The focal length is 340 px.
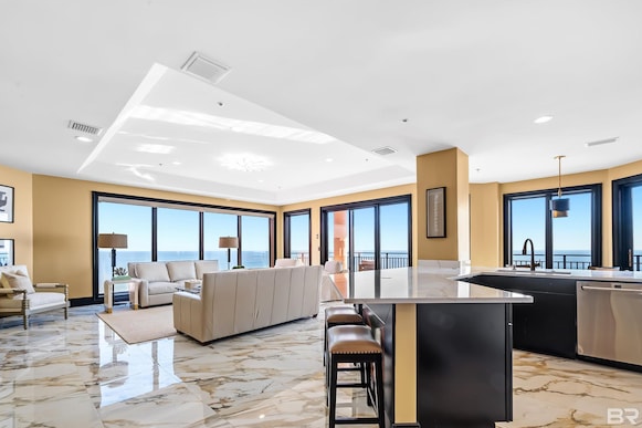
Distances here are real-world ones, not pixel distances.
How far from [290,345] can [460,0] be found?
12.0 ft

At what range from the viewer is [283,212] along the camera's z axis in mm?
10785

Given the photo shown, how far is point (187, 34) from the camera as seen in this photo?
2144 mm

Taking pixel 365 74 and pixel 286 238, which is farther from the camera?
pixel 286 238

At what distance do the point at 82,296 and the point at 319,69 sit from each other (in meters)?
6.86

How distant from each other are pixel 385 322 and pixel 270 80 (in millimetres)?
2018

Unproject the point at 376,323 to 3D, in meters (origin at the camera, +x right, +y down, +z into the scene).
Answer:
(0.40, 0.79, 2.41)

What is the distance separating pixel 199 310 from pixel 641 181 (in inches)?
268

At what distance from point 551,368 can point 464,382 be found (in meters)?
1.83

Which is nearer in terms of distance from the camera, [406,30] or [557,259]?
[406,30]

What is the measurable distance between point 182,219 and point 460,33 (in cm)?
802

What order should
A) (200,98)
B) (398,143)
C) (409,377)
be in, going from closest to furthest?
(409,377) < (200,98) < (398,143)

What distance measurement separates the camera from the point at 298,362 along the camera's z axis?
345cm

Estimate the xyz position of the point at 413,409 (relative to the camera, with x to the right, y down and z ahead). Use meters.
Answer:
(0.53, 1.12, 1.91)

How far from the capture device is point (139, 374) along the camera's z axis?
10.3 ft

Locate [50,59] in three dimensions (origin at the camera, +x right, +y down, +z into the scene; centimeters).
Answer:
(-193, -110, 247)

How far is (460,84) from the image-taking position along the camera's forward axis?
9.21ft

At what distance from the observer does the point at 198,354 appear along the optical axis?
3.69 m

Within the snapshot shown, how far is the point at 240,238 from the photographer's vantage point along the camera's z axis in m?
9.95

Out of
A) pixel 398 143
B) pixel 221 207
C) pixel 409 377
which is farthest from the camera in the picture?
pixel 221 207

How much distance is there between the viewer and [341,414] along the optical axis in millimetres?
2417

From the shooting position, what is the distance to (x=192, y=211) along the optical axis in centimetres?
888

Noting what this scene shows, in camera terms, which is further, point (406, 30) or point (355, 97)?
point (355, 97)
